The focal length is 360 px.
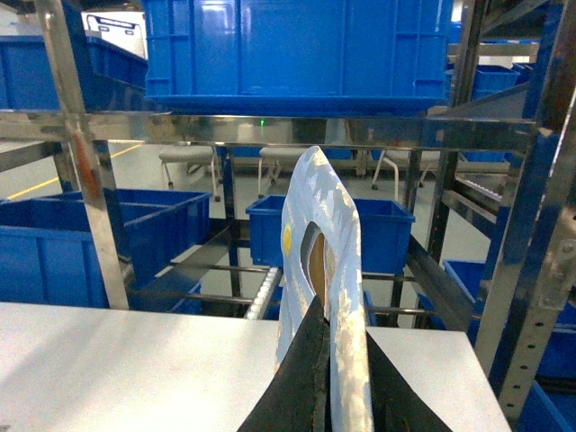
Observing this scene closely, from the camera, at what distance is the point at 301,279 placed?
12.9cm

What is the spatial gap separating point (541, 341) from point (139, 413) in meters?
0.643

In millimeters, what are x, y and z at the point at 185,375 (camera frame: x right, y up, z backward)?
(-158, -219, -521)

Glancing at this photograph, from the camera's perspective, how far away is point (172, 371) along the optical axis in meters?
0.529

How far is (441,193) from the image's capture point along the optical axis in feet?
3.845

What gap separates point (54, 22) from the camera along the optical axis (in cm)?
46.7

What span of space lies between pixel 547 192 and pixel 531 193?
0.178 feet

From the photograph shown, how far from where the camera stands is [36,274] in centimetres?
73.5

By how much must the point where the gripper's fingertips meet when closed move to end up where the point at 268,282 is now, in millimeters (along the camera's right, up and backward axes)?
(-80, -129, -845)

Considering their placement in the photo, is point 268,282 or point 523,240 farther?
point 268,282

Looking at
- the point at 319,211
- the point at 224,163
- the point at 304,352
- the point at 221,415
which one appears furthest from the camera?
the point at 224,163

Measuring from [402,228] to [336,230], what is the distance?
963 millimetres

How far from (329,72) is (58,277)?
66.0 centimetres

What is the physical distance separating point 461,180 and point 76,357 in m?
1.090

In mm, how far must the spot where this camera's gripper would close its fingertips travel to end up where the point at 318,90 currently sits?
418

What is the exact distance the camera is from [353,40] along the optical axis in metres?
0.453

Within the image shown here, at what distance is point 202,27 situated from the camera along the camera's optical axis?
46.7 centimetres

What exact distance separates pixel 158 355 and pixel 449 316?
0.607 meters

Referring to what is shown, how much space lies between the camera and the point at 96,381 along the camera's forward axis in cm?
51.5

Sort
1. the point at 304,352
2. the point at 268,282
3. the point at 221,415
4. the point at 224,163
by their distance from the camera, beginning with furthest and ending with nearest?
the point at 224,163
the point at 268,282
the point at 221,415
the point at 304,352

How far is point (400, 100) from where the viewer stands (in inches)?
18.23

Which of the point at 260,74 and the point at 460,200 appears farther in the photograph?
the point at 460,200

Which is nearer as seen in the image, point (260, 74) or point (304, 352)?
point (304, 352)

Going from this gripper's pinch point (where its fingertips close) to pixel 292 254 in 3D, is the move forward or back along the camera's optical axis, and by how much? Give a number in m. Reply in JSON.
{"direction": "forward", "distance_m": 0.039}

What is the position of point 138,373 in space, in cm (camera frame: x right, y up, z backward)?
(-23.0, -21.8, -52.8)

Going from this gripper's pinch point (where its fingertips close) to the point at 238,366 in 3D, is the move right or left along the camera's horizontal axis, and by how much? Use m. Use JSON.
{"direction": "left", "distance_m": 0.094}

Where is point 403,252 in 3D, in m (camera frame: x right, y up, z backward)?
(0.305, -0.081, -1.029)
